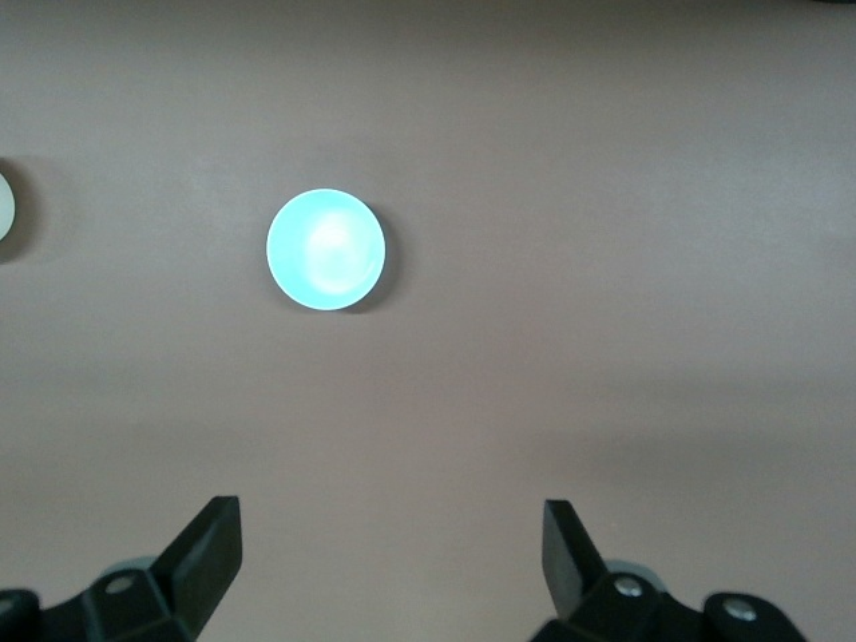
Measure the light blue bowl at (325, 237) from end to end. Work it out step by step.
True span ≈ 12.4 cm
Endpoints: (325, 189), (325, 309)
Span in the image = 309 − 189 = 120 px
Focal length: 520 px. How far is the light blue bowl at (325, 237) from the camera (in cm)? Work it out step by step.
Distance = focal length × true span ÷ span in the image = 520 × 12.4 ÷ 120 = 53.7 cm
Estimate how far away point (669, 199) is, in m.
0.537
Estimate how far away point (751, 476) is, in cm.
56.2
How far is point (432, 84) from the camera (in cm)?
53.8
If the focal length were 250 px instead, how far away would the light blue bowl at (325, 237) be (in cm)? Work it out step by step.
Distance = focal length × true span ÷ span in the image = 250 × 12.4 ÷ 120 = 25.8 cm
